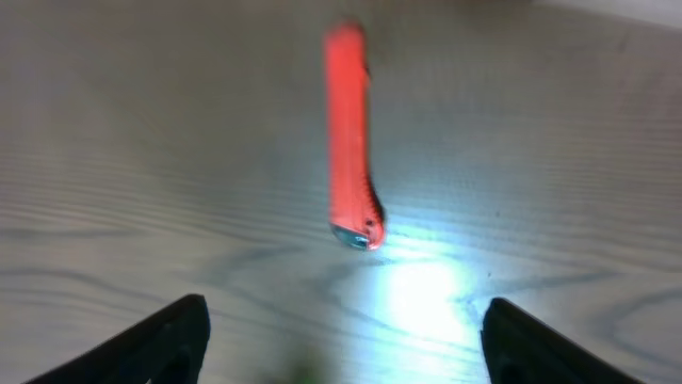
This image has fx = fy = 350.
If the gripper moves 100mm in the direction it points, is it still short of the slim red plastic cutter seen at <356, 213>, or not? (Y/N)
Y.
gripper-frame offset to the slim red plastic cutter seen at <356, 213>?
9mm to the right / 47mm down / 139mm forward.
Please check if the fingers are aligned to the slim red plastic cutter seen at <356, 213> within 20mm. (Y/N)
N.
